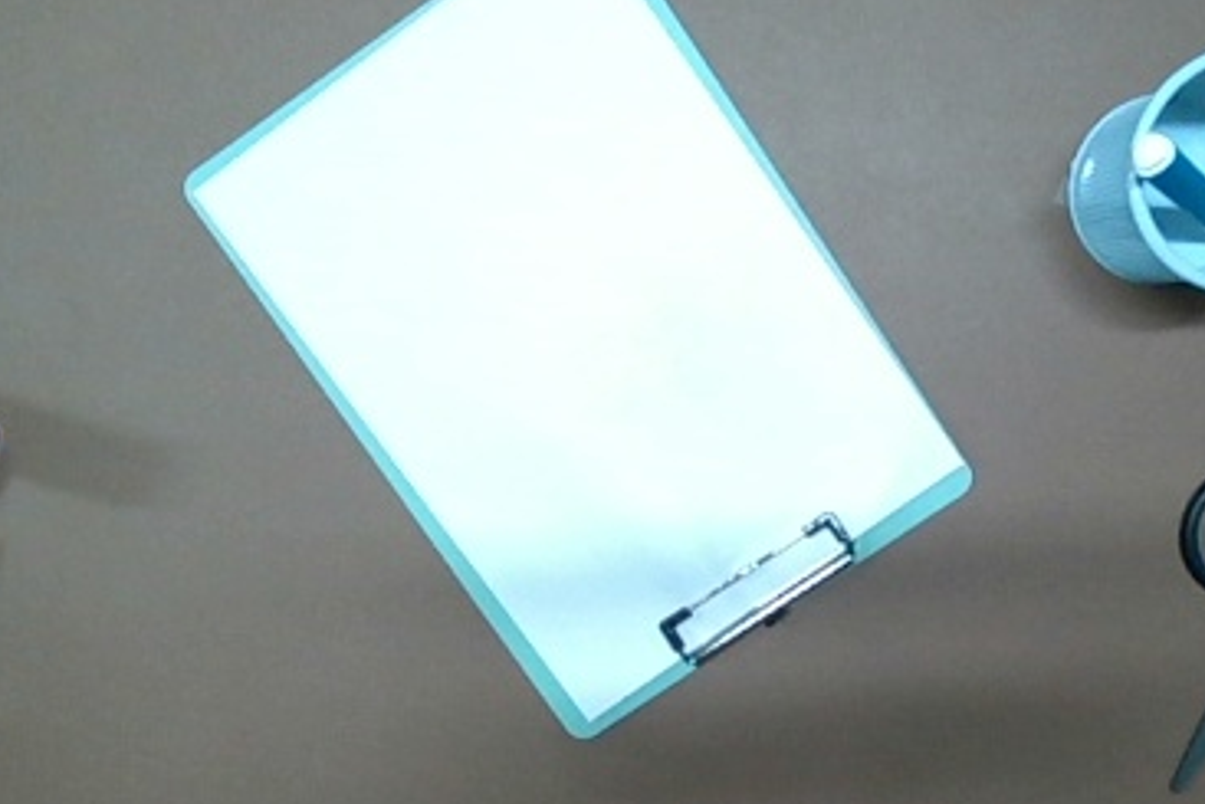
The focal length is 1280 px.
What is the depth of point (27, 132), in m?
0.56
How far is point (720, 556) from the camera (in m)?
0.58
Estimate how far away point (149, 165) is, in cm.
56.1
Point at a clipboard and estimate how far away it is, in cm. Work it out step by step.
Pixel: (523, 234)
Edge pixels: (384, 36), (786, 608)
Span in pixels = sqrt((786 - 384)**2 + (608 - 36)**2) = 699 px
Physical span ~ 30.8 cm
Depth = focal length * physical span / span in pixels = 1280 * 30.8 / 699 = 56.4 cm
